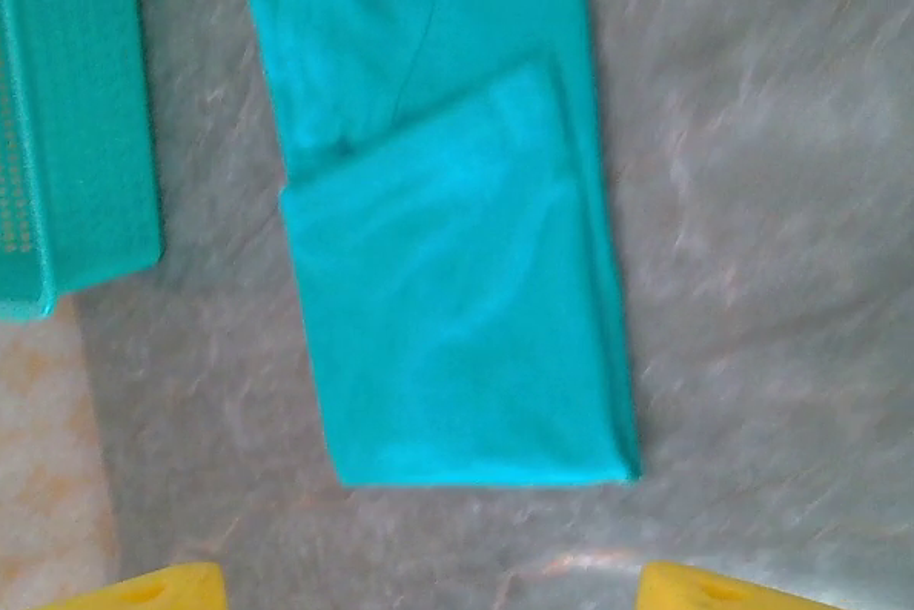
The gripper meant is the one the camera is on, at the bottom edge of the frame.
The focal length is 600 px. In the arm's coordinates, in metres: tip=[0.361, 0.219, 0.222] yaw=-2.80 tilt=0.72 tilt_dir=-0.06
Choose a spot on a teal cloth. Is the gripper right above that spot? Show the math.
Teal cloth: at (444, 208)
Where the gripper would land: (736, 374)
Gap right in the picture ≈ -0.134 m
Gap up in the picture ≈ 0.071 m
Picture right, in the arm's axes = (cos(yaw), sin(yaw)) = (cos(-2.80), sin(-2.80)) = (-0.942, -0.335)
Picture up, in the arm's axes = (-sin(yaw), cos(yaw)) = (0.335, -0.942)
Move = gap right × picture right + gap up × picture up = -0.134 × (-0.942, -0.335) + 0.071 × (0.335, -0.942) = (0.150, -0.022) m
Target = tip + move = (0.361, 0.219) + (0.150, -0.022) = (0.511, 0.197) m
Length of the move = √(0.150² + (-0.022)²) = 0.152 m
Lined up (within 0.02 m)? 0.152 ≥ 0.02, so no
